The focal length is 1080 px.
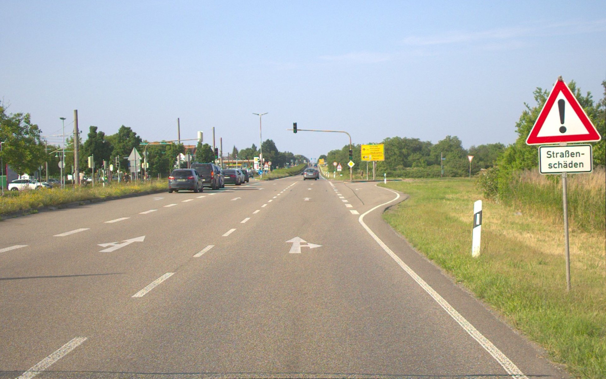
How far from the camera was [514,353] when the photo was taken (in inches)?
348

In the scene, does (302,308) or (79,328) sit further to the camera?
(302,308)

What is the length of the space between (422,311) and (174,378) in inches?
173

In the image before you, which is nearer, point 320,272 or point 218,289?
point 218,289

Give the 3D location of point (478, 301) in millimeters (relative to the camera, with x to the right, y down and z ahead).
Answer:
(2045, 1317, 12437)

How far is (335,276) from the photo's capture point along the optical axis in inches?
594

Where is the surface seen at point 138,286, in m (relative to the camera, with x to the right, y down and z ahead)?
(-2.05, 1.26, 13.67)

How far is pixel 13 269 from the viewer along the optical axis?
15.8m

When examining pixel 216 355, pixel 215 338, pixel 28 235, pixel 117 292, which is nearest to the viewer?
pixel 216 355

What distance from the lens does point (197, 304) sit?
11.8m

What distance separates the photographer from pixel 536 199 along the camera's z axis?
3491 centimetres

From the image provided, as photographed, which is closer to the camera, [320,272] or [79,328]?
[79,328]

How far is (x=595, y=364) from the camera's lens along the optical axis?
311 inches

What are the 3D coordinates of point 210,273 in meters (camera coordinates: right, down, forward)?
(-1.28, 1.24, 15.33)

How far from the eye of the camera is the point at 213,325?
1038 cm

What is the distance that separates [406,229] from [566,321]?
653 inches

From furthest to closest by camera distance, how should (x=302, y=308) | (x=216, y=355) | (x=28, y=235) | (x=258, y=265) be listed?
(x=28, y=235) → (x=258, y=265) → (x=302, y=308) → (x=216, y=355)

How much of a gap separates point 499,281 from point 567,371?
5084 millimetres

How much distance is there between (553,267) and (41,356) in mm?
9243

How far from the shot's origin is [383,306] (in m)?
11.9

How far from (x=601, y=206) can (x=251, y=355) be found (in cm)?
1908

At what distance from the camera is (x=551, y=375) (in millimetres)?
8057

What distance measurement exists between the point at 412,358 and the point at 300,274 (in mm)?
6735
